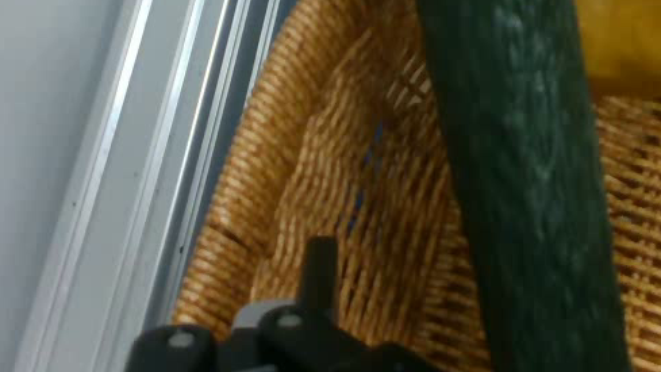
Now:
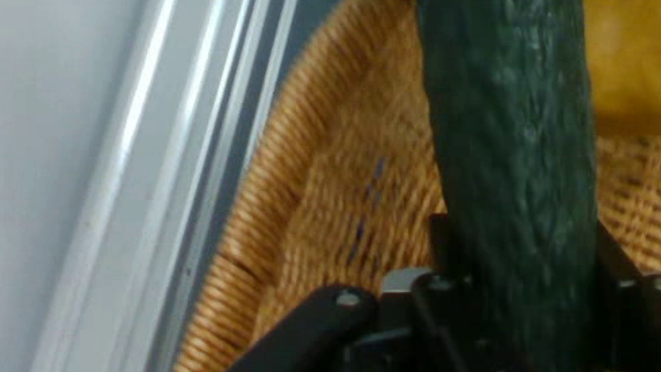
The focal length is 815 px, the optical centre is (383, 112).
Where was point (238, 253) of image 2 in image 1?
[228, 223]
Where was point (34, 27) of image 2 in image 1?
out of view
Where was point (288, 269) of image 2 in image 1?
[283, 240]
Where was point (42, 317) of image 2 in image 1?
[31, 301]
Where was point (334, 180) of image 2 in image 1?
[330, 145]
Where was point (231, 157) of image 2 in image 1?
[224, 131]
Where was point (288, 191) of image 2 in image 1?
[281, 156]
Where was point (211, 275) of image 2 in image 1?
[199, 247]
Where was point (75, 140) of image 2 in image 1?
[59, 116]
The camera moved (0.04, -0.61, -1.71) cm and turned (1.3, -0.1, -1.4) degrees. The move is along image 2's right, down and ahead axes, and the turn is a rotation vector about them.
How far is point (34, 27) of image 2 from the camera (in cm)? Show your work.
In image 1: out of view, so can't triangulate
Depth by eye: about 36.2 cm
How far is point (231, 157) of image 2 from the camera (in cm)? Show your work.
In image 1: (224, 131)
Lens distortion: small
Corrected for the turn = (224, 131) rotated by (-1.3, 0.1, 1.4) degrees = (225, 146)
Disparity in y = 146 - 157 = -11 px
Pixels from centre = 146 - 112 = 34 px
Depth = (focal length * move down - pixels from centre * move ahead) / disparity = (815 * (-0.61) - 34 * (-1.71)) / (-11) = (-497.15 - (-58.14)) / (-11) = -439.01 / (-11) = 39.9 cm
